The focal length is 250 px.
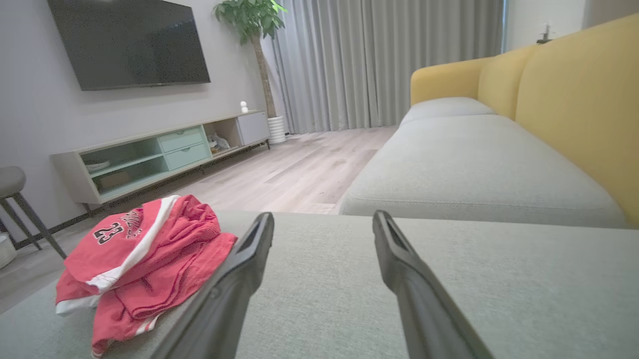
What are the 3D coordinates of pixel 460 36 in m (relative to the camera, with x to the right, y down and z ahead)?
(1.598, -1.877, 2.742)

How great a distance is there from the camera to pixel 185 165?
6.875 feet

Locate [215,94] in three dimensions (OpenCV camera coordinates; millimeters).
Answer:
(-1157, -1170, 2717)

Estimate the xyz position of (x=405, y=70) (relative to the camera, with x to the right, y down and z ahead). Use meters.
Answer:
(1.077, -1.651, 3.094)

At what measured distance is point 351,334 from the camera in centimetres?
21.4

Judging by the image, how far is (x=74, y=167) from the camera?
152.4 cm

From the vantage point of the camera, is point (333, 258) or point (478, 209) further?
point (478, 209)

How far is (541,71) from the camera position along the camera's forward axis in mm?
923

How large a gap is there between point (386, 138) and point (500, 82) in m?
1.27

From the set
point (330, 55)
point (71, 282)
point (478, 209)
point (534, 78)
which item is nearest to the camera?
point (71, 282)

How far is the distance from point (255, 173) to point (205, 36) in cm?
167.5

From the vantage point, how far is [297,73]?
362.1 centimetres

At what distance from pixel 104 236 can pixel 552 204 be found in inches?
28.47

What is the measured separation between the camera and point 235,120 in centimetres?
260.7

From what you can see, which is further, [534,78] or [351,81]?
[351,81]

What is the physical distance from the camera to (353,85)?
3399 millimetres

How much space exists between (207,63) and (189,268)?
2964 millimetres

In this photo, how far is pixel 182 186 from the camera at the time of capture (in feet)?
7.14

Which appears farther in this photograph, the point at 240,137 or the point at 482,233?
the point at 240,137

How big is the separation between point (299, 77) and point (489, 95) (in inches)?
105.92

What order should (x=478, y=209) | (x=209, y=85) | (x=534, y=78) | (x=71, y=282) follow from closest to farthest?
(x=71, y=282) < (x=478, y=209) < (x=534, y=78) < (x=209, y=85)

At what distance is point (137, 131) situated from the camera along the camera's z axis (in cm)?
202.3

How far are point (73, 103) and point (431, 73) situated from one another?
9.590ft
